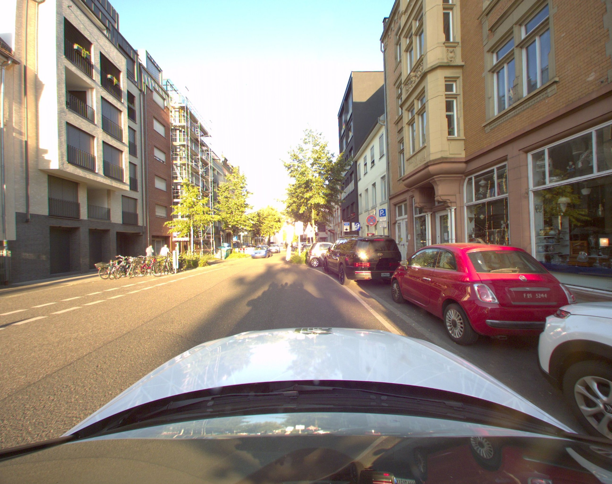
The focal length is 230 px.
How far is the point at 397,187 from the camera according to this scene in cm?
1495

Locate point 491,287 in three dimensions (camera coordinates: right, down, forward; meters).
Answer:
(2.53, 0.65, 3.20)

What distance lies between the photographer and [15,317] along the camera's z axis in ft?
17.7

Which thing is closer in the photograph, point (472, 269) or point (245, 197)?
point (472, 269)

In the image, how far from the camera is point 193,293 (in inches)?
282

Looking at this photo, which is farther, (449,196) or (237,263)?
(237,263)

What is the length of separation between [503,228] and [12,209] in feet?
69.8

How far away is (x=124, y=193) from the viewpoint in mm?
17957

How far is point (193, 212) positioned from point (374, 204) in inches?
579

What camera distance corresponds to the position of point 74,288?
947 centimetres

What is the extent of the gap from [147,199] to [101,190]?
168 inches

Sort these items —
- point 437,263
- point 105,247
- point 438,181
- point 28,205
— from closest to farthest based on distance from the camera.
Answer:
point 437,263, point 438,181, point 28,205, point 105,247

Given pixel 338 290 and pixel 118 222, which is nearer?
pixel 338 290

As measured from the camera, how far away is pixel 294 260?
17791 mm

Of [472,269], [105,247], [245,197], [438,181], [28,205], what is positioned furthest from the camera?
[245,197]

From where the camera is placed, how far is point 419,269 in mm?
4649

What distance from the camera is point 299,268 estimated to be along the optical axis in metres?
13.2

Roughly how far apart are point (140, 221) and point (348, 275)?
2021 centimetres

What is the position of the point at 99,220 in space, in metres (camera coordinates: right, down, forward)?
(-14.47, -1.38, 15.75)

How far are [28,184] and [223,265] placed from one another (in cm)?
1087

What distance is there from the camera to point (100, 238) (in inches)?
647

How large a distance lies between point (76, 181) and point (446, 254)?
65.2 feet

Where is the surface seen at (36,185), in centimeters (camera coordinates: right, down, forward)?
(-1427, -284, 1193)
